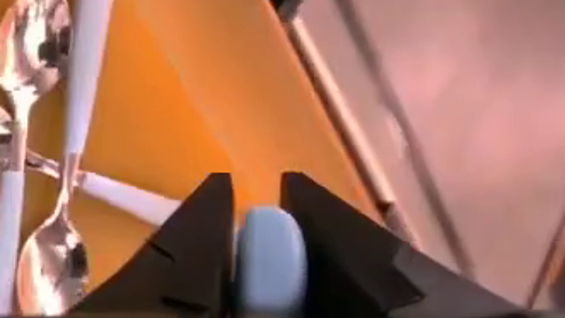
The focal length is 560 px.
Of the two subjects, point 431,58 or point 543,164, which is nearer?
point 431,58

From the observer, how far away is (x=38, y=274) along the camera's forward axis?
0.200 m

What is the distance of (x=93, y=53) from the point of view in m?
0.208

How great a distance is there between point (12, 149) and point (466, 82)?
89.45 inches

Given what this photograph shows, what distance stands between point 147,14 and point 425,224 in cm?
198.8

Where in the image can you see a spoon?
(268,269)

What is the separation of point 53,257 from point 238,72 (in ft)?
0.359

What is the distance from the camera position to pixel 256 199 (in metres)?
0.293

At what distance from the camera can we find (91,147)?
0.221 metres

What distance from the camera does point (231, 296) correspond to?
81 mm

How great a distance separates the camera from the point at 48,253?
0.672ft

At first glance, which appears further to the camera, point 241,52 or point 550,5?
point 550,5

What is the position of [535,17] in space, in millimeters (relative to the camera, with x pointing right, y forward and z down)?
(1180, 2722, -668)

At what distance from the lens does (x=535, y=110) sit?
9.043ft

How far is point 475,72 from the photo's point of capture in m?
2.332

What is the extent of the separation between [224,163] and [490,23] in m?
2.385

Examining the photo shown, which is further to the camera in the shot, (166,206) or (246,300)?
(166,206)

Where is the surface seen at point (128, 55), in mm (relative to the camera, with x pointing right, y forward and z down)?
(-67, 232, -44)
